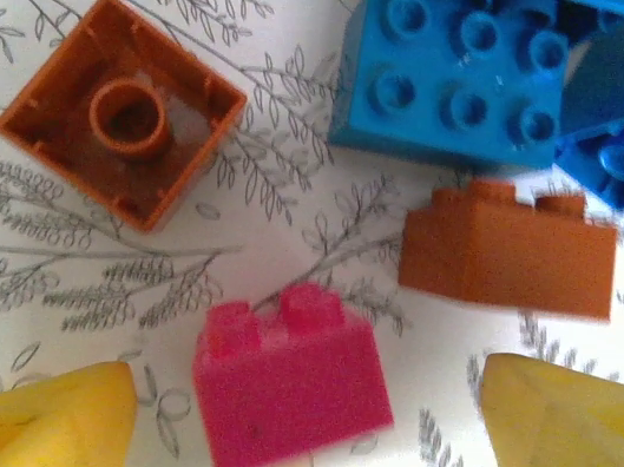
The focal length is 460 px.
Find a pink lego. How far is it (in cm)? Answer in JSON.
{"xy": [289, 390], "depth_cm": 7.6}
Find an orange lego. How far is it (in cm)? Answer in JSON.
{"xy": [507, 251], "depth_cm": 8.7}
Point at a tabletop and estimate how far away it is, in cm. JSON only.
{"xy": [13, 249], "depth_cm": 9.9}
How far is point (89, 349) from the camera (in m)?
0.10
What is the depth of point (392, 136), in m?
0.10
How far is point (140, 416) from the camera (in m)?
0.10
